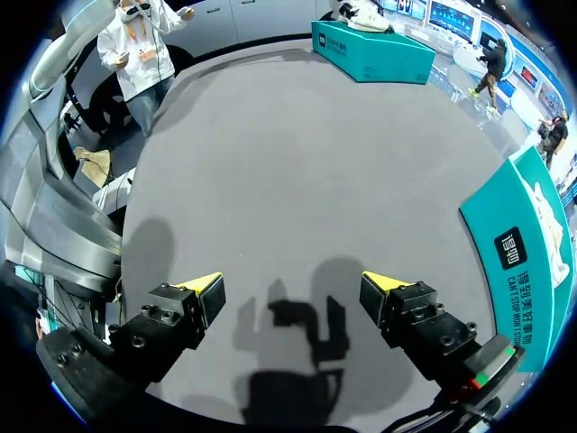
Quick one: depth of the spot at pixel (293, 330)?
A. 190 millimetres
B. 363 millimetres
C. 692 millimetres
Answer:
A
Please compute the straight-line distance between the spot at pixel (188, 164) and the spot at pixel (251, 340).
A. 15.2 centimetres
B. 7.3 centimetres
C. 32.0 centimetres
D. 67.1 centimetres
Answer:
C
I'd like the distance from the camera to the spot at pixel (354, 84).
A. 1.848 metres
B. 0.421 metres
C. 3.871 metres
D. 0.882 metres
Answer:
B
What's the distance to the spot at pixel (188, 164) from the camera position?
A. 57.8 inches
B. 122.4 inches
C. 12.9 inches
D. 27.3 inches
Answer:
C
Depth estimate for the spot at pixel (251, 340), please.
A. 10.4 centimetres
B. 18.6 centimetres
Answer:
B
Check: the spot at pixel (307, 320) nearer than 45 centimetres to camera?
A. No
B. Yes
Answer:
B
